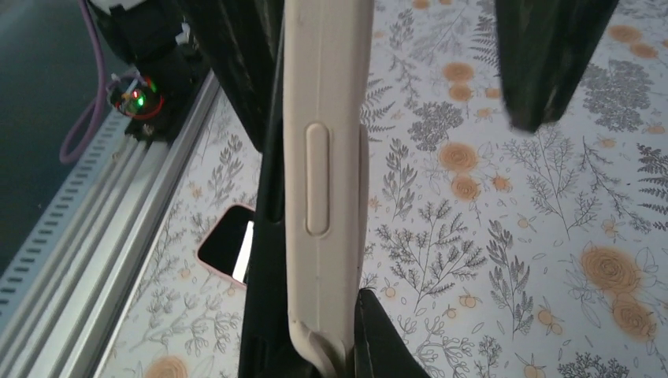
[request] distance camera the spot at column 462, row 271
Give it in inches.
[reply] It's about 12.2 in away.
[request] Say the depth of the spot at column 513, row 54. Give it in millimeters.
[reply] The camera is 66 mm from the spot at column 513, row 54.
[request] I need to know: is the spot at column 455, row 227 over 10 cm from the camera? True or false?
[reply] True.
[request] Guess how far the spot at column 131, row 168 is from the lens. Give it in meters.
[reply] Roughly 0.417 m.
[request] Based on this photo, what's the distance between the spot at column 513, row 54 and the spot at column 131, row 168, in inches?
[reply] Roughly 17.9 in in a straight line.
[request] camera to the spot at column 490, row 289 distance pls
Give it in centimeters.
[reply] Depth: 29.9 cm.
